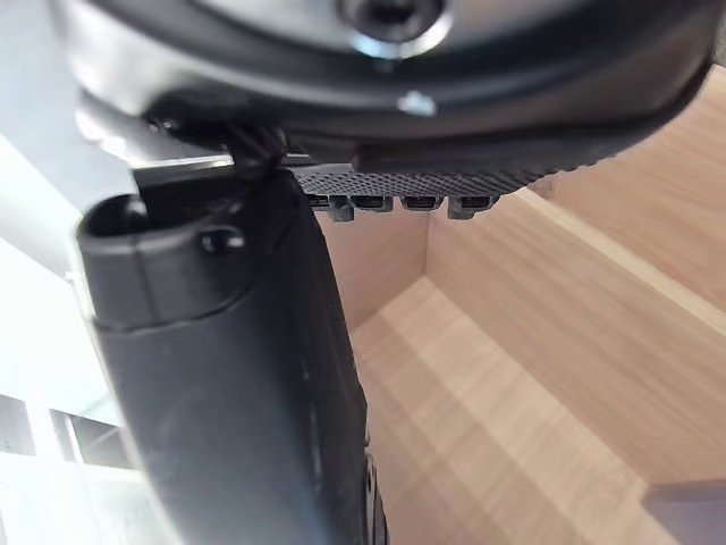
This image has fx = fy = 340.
Point (x=114, y=393) appears at a camera distance of 5cm.
The distance from the camera to point (x=568, y=496) is 36cm.
In this image, the depth of point (x=376, y=366) is roughly 47cm.
Point (x=577, y=484) appears at a camera distance of 37cm.
Measured from the camera, point (x=401, y=194) is 9cm away.
Measured from the camera, the closer of point (x=144, y=231) and point (x=455, y=206) is point (x=144, y=231).
